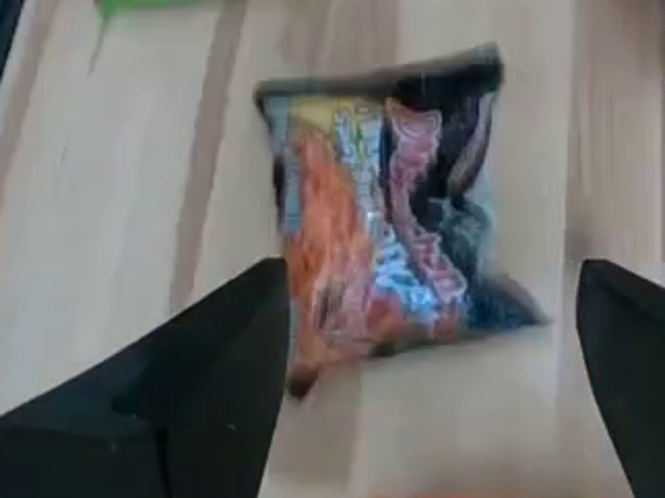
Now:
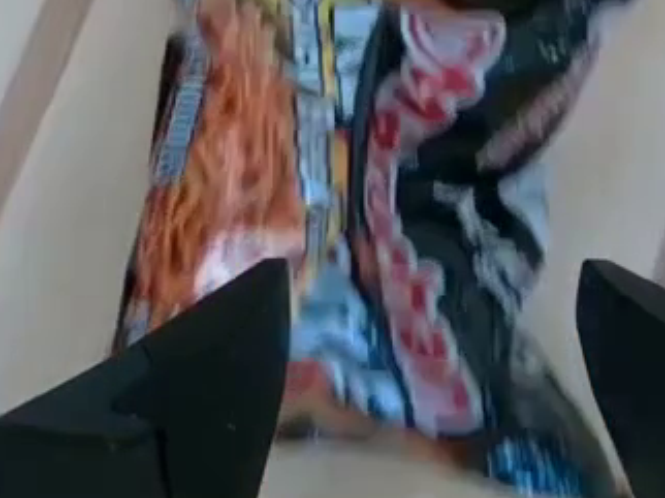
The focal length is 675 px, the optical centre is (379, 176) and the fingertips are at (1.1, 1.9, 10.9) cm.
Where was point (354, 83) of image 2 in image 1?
[377, 158]
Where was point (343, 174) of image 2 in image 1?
[382, 202]
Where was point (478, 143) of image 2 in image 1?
[446, 173]
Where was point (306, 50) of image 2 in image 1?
[350, 148]
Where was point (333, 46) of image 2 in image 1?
[363, 142]
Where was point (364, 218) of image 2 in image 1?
[397, 218]
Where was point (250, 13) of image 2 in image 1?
[317, 136]
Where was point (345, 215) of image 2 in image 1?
[388, 219]
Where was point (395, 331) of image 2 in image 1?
[422, 262]
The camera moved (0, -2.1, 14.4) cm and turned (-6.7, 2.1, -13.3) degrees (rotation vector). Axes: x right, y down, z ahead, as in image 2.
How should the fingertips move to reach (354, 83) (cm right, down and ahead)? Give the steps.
Same point in image 1: (377, 158)
Lens distortion: small, but there's too little parallax to triangulate reliably
Depth by eye ≈ 14.9 cm
Right of the camera = (x - centre x) × depth / focal length = (354 - 379) × 14.9 / 675 = -0.6 cm
Down from the camera = (y - centre y) × depth / focal length = (83 - 176) × 14.9 / 675 = -2.1 cm
Offset = (right, down, depth) - fingertips = (-0.6, -2.1, 14.9) - (1.1, 1.9, 10.9) = (-1.7, -4.0, 4.0) cm
If I closed now, would that point be between the fingertips? no
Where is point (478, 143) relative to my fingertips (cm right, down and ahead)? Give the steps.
Same point in image 1: (446, 173)
Lens distortion: small
With the camera's turn undone = (446, 173) rotated by (6.7, -2.1, 13.3) degrees = (430, 107)
Parallax in x = 430 - 478 = -48 px
Pixels from centre = 430 - 379 = 51 px
Depth = (focal length × move right - pixels from centre × move ahead) / parallax = (675 × 0 - 51 × 14.4) / (-48) = (0 - 734.4) / (-48) = -734.4 / (-48) = 15.3 cm
Right of the camera = (x - centre x) × depth / focal length = (478 - 379) × 15.3 / 675 = 2.2 cm
Down from the camera = (y - centre y) × depth / focal length = (143 - 176) × 15.3 / 675 = -0.7 cm
Offset = (right, down, depth) - fingertips = (2.2, -0.7, 15.3) - (1.1, 1.9, 10.9) = (1.1, -2.6, 4.4) cm
If I closed now, would that point be between the fingertips? no
